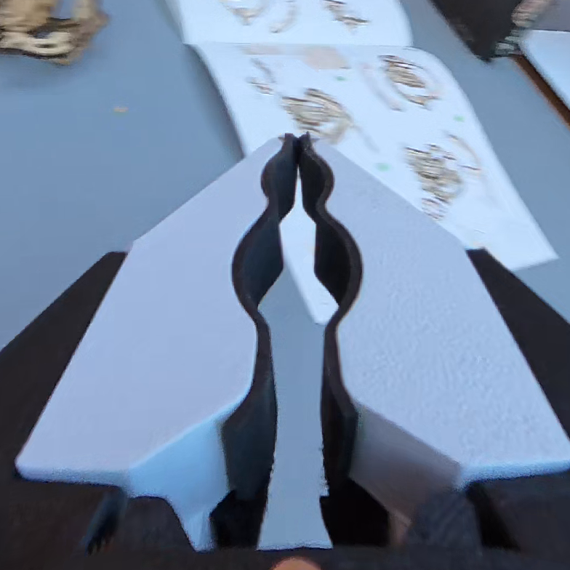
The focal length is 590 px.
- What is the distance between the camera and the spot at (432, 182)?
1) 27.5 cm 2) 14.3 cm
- 1
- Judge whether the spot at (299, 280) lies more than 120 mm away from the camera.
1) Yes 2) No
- 1
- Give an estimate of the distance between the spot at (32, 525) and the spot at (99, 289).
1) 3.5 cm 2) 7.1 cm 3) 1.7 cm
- 1
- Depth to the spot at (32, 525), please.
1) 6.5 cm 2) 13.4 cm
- 1
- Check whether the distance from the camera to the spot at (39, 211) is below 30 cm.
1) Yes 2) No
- 1
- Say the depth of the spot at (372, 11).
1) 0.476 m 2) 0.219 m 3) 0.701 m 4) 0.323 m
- 4
